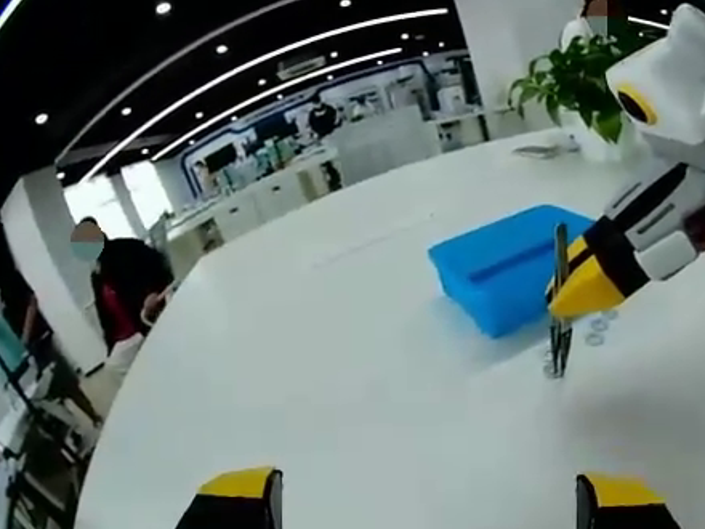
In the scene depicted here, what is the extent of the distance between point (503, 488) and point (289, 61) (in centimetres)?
570.0

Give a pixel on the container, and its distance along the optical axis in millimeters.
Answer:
(503, 268), 362 millimeters

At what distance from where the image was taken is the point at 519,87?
2.161ft

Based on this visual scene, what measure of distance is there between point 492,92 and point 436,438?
11.806 ft

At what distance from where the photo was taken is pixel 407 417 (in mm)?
245

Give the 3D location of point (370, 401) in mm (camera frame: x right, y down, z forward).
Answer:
(13, 117, 275)

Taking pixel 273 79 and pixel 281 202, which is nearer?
pixel 281 202

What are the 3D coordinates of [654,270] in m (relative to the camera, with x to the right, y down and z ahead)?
(0.150, -0.003, 0.121)

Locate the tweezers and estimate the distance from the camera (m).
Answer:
(559, 340), 0.195 m

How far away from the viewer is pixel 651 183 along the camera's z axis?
0.140 metres

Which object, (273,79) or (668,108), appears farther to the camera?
(273,79)

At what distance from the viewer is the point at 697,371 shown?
0.144m

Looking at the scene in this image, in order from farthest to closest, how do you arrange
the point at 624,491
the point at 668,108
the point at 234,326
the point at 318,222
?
the point at 318,222
the point at 234,326
the point at 668,108
the point at 624,491

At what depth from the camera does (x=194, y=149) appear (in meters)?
5.034

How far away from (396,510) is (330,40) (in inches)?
218.95

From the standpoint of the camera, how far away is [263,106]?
16.197 feet

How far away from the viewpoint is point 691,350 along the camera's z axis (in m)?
0.161

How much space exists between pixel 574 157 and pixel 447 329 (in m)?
0.651

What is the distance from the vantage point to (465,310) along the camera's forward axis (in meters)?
0.317
